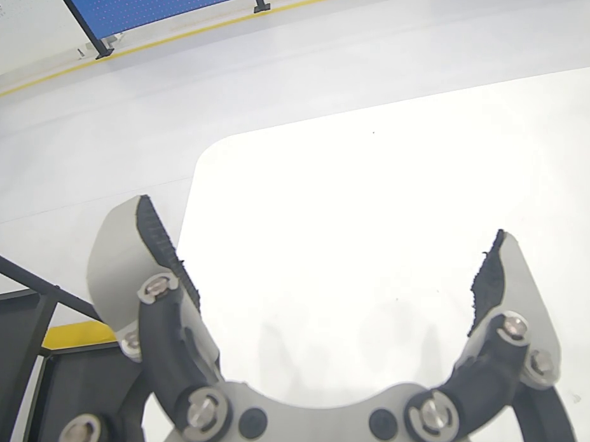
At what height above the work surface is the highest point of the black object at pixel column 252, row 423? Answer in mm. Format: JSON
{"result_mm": 174}

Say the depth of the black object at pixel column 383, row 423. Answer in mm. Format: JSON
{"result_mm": 59}

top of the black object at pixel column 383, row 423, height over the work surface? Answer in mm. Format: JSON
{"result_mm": 169}

